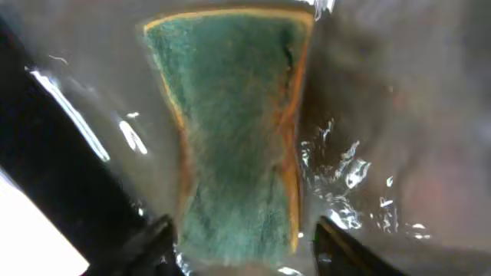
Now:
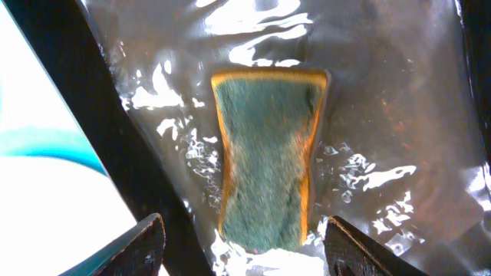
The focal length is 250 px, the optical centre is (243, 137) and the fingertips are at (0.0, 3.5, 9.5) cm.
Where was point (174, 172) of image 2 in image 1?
[118, 169]
